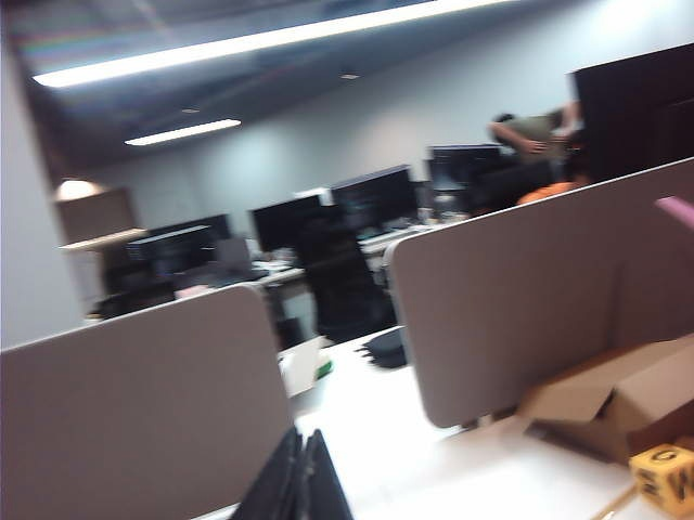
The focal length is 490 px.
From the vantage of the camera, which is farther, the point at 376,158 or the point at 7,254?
the point at 376,158

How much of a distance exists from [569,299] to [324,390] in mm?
614

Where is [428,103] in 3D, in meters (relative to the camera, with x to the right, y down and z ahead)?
(0.789, -1.618, 5.151)

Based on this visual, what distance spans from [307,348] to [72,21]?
404.9 centimetres

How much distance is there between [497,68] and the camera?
4.92 metres

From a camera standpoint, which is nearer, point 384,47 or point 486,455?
point 486,455

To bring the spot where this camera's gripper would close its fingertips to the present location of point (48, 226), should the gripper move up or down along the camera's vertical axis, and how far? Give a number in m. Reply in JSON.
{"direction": "up", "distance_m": 0.189}

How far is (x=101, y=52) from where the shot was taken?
4.43 m

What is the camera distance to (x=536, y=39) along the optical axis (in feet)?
15.64

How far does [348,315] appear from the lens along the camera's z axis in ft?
9.22

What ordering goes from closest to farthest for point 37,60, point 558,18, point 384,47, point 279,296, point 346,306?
point 346,306 → point 279,296 → point 37,60 → point 558,18 → point 384,47

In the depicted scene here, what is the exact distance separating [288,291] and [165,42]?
2.64 meters

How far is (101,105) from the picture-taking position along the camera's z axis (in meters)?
5.42

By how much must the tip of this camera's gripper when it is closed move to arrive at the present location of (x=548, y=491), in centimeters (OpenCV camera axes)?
(26.4, 26.8, 55.3)

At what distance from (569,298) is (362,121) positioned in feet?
15.99

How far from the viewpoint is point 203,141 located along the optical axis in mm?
5564

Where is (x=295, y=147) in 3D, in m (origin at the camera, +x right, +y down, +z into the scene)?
(-0.656, -1.260, 5.608)

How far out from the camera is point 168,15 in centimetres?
433.7

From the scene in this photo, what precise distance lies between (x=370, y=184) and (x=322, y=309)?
1.27m

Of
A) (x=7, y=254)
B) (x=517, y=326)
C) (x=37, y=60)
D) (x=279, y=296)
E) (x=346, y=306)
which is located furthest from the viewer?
(x=37, y=60)

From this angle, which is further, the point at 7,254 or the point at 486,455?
the point at 7,254

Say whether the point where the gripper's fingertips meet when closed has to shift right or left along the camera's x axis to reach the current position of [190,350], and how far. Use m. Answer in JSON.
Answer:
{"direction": "left", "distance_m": 0.225}

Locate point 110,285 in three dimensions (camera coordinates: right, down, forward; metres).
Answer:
(-1.463, 0.162, 2.981)

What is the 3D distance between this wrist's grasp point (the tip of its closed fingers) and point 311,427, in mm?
966

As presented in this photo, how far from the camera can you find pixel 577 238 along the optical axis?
0.81 meters

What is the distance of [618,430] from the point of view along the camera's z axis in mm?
632

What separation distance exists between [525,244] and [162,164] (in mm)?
5461
